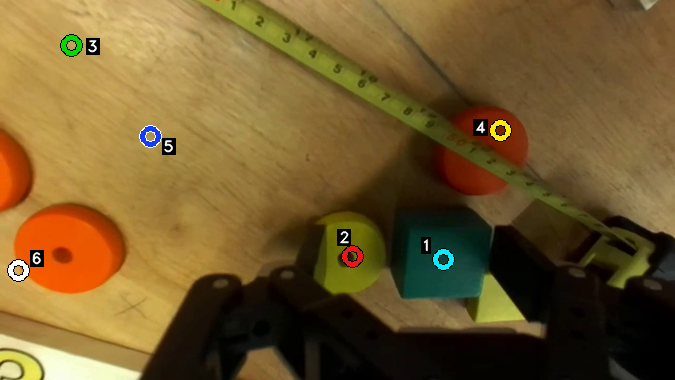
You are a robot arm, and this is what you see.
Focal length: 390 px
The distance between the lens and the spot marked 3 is 135 mm.
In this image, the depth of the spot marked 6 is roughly 162 mm.
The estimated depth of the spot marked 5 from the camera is 148 mm.
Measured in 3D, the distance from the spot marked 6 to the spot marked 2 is 140 mm.
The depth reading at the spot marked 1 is 153 mm.
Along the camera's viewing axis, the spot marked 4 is 151 mm out.
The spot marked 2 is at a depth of 162 mm.
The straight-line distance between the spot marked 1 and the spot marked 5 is 123 mm.
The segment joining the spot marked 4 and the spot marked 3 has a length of 159 mm.
